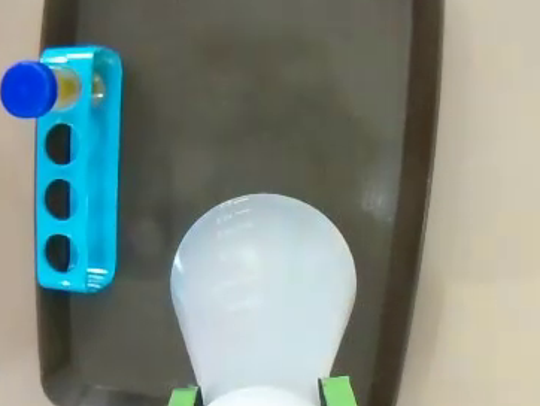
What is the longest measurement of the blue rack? 173 mm
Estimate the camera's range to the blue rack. 354 mm
